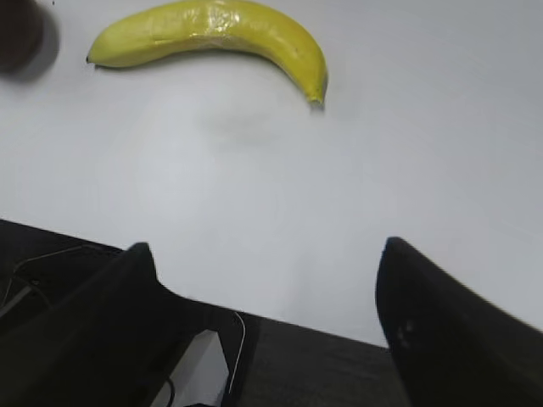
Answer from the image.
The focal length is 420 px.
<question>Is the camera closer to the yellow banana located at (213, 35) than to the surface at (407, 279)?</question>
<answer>no</answer>
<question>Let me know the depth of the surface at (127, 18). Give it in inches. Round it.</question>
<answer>12 in</answer>
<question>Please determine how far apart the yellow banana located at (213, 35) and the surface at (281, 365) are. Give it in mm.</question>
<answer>866 mm</answer>
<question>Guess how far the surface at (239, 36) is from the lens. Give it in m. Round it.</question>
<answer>0.29 m</answer>
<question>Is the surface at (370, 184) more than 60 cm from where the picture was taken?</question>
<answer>no</answer>
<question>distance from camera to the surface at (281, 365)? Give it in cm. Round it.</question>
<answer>98 cm</answer>
